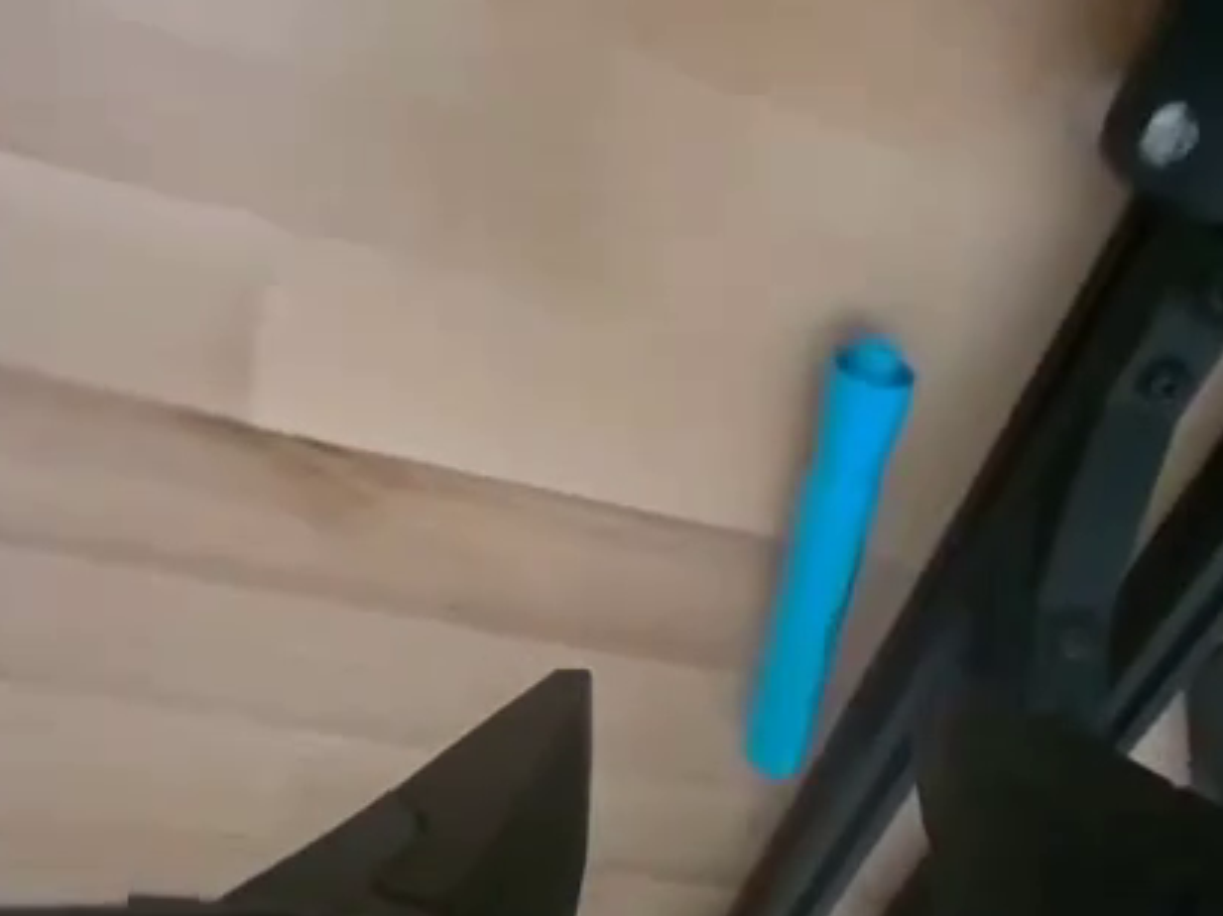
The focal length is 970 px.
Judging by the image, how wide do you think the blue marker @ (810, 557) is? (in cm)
1.8 cm

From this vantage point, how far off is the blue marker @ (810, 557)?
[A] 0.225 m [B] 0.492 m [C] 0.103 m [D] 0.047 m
A

